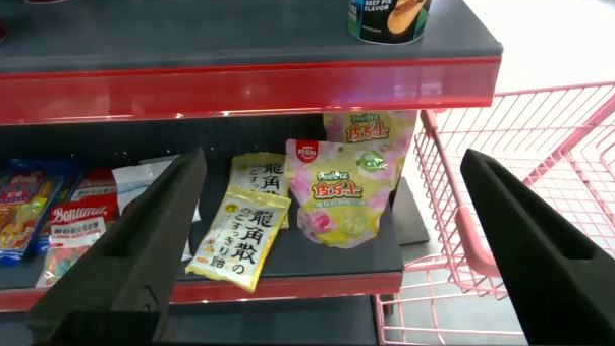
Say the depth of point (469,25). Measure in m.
0.287 meters
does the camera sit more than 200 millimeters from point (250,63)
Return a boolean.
True
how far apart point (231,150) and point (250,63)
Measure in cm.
50.5 centimeters
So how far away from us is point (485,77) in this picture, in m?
0.273 meters
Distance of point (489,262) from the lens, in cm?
36.8 centimeters
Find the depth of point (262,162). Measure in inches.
28.7 inches
